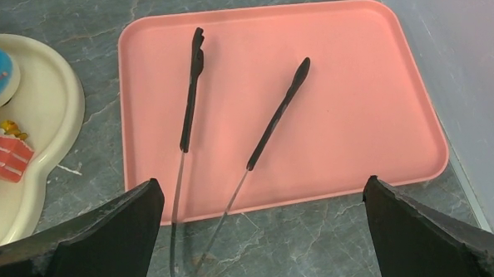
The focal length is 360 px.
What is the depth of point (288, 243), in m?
0.317
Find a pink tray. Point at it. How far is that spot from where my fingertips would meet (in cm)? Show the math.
Where the fingertips would meet: at (263, 187), depth ≈ 15.0 cm
Pink tray: at (358, 131), depth ≈ 36.1 cm
Forward = object depth - fingertip depth = 36.1 - 15.0 = 21.1 cm
Right of the fingertips ≈ 9.3 cm
Down from the fingertips ≈ -3.3 cm
Total distance = sqrt(forward^2 + right^2 + down^2) = sqrt(21.1^2 + 9.3^2 + (-3.3)^2) = 23.3 cm
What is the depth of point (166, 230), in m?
0.311
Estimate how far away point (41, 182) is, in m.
0.310
